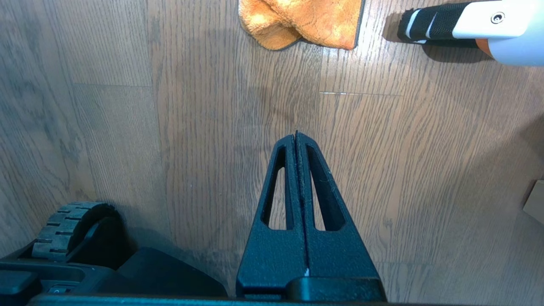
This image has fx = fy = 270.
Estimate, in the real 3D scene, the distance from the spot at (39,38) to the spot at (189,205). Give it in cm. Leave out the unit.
33.8
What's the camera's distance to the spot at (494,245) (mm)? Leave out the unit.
495
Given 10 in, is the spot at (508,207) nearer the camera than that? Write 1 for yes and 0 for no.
0
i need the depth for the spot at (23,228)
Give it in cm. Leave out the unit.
52.6
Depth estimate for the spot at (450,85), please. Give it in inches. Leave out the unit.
15.9
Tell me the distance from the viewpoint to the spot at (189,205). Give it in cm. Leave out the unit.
49.1
